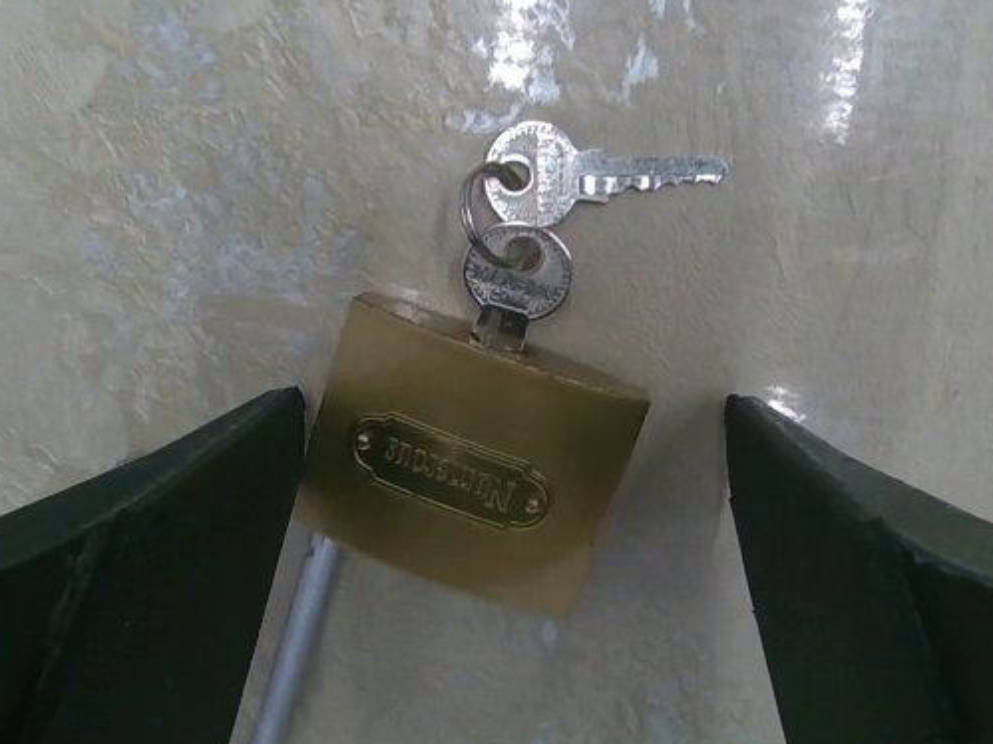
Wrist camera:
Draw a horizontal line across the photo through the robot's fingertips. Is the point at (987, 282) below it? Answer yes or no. No.
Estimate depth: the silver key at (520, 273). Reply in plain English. 14.7 cm.
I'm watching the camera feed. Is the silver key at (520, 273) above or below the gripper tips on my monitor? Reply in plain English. The silver key at (520, 273) appears above the gripper tips in the image.
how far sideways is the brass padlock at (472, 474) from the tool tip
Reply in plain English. 0.7 cm left or so.
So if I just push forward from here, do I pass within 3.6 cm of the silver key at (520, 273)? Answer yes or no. yes
